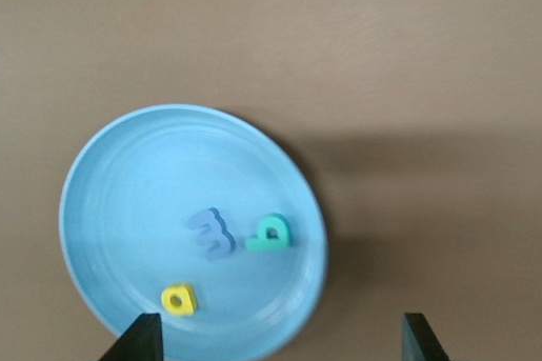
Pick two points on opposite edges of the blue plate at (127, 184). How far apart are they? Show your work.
Real span ≈ 19.5 cm
Edges: (70, 167), (316, 302)
Span in the image = √((316 - 70)² + (302 - 167)²) = 281 px
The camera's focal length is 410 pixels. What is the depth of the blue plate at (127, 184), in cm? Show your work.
Depth = focal length · real span / span in the image = 410 · 19.5 / 281 = 28.5 cm
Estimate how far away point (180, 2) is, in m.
0.277
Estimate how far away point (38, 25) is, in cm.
29.3
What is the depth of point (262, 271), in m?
0.301
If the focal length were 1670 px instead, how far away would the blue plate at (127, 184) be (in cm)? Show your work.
Depth = focal length · real span / span in the image = 1670 · 19.5 / 281 = 115.9 cm
